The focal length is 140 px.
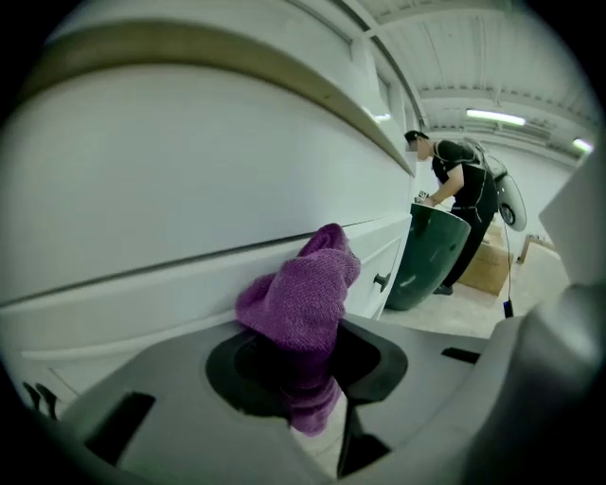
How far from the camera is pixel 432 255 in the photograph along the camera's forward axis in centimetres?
49.5

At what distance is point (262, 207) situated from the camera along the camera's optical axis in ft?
0.236

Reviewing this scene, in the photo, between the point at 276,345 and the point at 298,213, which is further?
the point at 298,213

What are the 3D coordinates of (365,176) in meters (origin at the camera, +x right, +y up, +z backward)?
(0.066, 0.069, -0.135)

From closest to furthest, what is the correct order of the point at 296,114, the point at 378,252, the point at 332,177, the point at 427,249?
the point at 296,114
the point at 332,177
the point at 378,252
the point at 427,249

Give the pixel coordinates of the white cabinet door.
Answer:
(162, 274)

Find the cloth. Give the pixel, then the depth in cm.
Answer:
[301,301], 7.1 cm

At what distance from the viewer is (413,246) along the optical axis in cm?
50.3

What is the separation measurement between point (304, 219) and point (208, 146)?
2.62 inches

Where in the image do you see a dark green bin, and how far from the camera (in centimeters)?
(436, 250), 47.9 centimeters

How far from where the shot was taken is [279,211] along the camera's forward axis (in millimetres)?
79

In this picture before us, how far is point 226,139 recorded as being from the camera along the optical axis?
0.050 meters

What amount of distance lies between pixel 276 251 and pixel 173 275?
5.2cm

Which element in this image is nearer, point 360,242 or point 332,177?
point 332,177

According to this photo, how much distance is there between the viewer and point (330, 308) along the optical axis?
7.2cm

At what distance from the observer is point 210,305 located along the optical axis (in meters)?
0.062

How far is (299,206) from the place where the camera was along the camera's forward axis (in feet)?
0.289

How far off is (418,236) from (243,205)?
2.074 feet

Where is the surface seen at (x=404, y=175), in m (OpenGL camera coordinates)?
(0.204, 0.134, -0.237)
